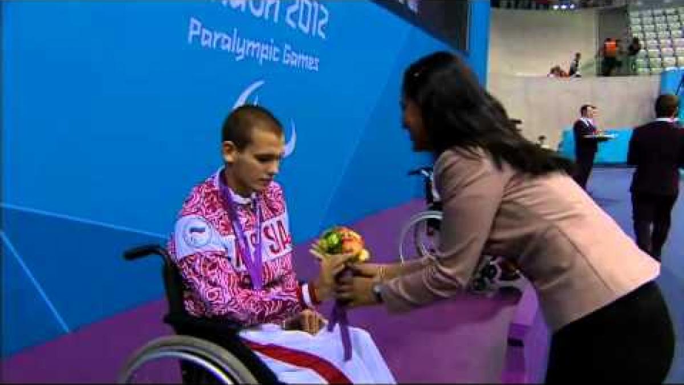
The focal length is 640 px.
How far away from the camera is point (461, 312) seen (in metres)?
3.07

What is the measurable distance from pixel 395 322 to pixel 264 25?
1.76 metres

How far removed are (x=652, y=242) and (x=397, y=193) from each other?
255 centimetres

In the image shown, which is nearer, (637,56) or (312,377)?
(312,377)

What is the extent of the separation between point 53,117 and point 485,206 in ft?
5.53

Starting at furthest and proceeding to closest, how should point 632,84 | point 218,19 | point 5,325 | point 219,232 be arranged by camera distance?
point 632,84
point 218,19
point 5,325
point 219,232

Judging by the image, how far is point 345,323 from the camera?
1646 millimetres

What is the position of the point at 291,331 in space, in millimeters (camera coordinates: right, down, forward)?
(-131, 361, 1661)

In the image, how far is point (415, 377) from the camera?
193 centimetres

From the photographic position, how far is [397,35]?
5527 mm

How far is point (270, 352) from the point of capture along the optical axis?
1.57m

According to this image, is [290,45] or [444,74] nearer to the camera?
[444,74]

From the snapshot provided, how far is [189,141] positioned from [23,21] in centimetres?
104

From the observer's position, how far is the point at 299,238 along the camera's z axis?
419 centimetres

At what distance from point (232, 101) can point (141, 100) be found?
0.67 metres

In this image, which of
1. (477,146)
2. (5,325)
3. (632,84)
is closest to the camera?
(477,146)

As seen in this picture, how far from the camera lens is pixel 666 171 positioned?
14.2 feet

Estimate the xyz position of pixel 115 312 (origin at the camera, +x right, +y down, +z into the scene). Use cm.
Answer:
(-96, 51, 271)

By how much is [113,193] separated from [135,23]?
713 millimetres

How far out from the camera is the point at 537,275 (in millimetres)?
1420

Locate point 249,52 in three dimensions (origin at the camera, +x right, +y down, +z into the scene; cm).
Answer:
(-50, -76, 345)

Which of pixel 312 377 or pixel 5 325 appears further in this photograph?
pixel 5 325

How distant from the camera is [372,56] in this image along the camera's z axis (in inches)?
199
